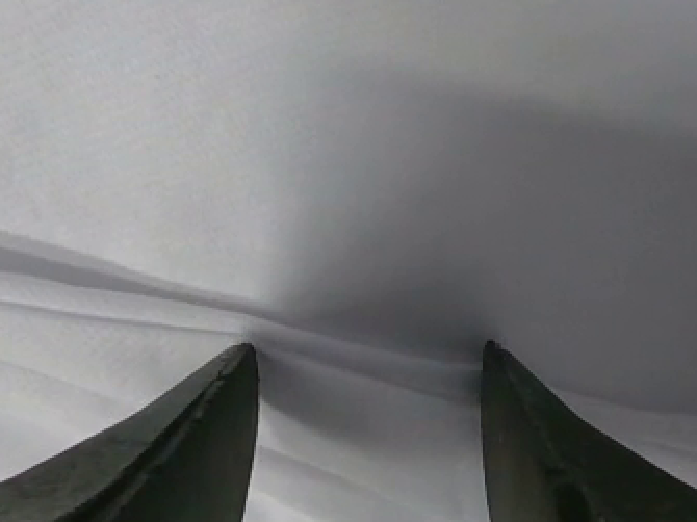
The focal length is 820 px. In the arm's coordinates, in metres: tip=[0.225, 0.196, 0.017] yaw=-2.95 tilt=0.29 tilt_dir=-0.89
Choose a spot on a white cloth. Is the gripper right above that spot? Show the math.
White cloth: pixel (117, 73)
Where the gripper would land: (372, 344)
Gap right in the picture ≈ -0.038 m
Gap up in the picture ≈ 0.053 m
Picture right, in the arm's axes = (cos(yaw), sin(yaw)) = (cos(-2.95), sin(-2.95)) = (-0.982, -0.190)
Picture up, in the arm's axes = (-sin(yaw), cos(yaw)) = (0.190, -0.982)
Move = gap right * picture right + gap up * picture up = -0.038 * (-0.982, -0.190) + 0.053 * (0.190, -0.982) = (0.047, -0.045) m
Goal = tip + move = (0.225, 0.196) + (0.047, -0.045) = (0.272, 0.151) m
Distance to move = sqrt(0.047^2 + (-0.045)^2) = 0.065 m
Lined up (within 0.02 m)? 0.065 >= 0.02, so no
